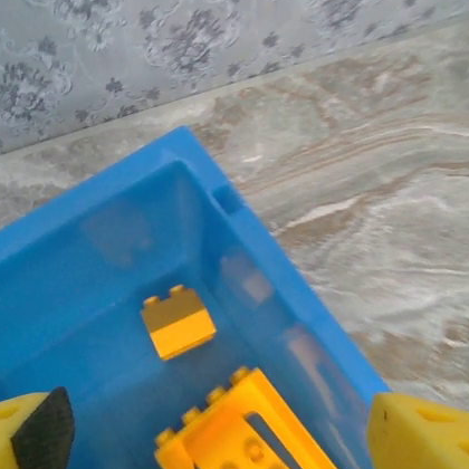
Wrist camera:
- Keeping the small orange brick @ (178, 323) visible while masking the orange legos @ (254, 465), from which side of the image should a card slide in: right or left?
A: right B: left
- A: right
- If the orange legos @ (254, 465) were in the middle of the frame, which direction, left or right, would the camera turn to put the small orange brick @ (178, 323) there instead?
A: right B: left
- B: left
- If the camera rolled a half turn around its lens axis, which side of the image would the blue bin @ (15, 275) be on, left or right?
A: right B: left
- A: right
